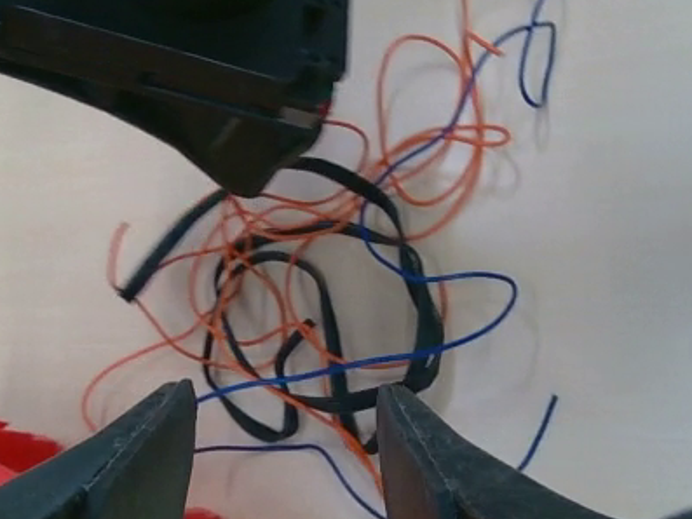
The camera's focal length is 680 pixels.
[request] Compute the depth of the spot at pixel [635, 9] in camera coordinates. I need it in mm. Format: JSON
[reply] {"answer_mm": 290}
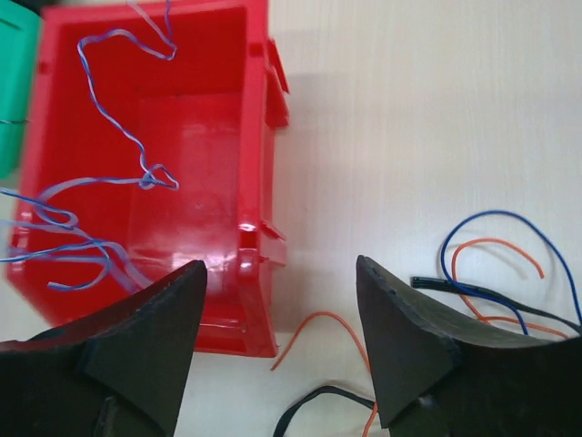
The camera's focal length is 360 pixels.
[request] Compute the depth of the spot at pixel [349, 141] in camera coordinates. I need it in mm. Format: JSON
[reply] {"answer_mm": 233}
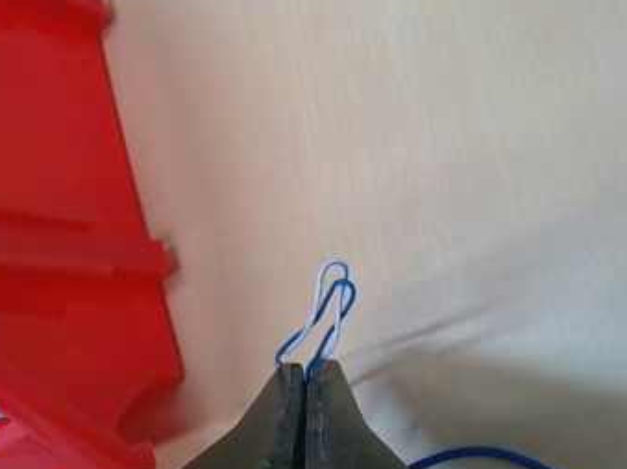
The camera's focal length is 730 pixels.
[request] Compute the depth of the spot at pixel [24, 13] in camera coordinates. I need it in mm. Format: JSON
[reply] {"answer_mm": 223}
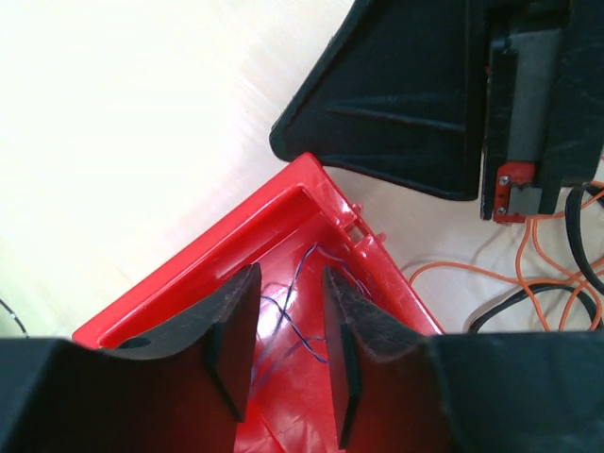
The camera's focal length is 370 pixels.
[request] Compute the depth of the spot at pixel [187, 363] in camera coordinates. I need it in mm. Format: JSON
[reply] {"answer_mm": 68}
